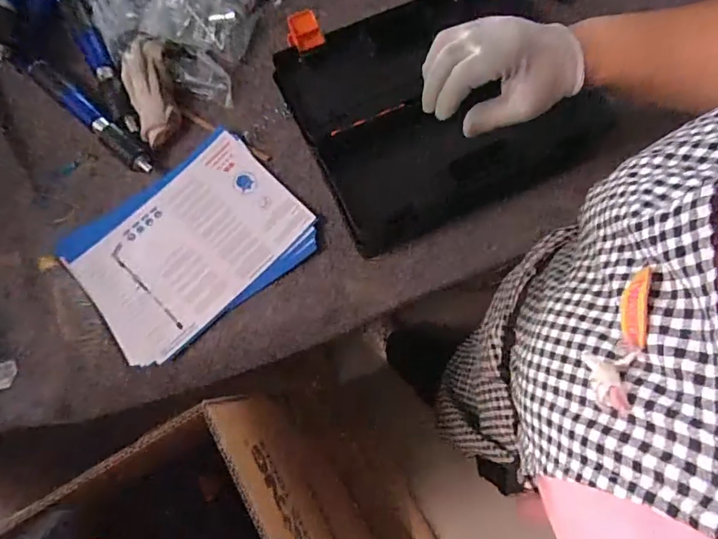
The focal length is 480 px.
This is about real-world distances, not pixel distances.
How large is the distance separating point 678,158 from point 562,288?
10.3cm

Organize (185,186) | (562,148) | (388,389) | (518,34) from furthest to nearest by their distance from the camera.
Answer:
(388,389)
(185,186)
(562,148)
(518,34)

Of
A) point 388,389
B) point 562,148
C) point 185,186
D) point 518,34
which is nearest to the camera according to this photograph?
point 518,34

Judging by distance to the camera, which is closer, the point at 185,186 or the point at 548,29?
the point at 548,29

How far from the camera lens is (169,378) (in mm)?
623

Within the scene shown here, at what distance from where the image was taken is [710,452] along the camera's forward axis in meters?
0.17

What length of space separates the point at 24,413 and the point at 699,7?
0.80 metres

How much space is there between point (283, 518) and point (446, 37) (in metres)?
0.44

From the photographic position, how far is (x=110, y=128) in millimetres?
659

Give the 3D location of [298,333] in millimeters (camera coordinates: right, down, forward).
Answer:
(-76, 81, 622)

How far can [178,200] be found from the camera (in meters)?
0.66

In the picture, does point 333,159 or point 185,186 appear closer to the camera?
point 333,159

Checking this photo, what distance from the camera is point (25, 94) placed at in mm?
699

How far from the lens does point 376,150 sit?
1.963 feet

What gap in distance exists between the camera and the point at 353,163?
0.60 m

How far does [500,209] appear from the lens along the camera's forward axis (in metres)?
0.62

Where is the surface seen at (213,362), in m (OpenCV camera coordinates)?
(-0.183, 0.118, 0.622)

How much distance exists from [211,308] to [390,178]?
28.1cm

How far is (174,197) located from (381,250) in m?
0.29

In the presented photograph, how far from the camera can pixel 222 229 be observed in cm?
64.6

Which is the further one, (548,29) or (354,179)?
(354,179)

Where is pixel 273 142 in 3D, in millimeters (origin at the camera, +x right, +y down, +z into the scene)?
(-117, -179, 672)

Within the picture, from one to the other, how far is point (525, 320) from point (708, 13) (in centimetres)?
29.2
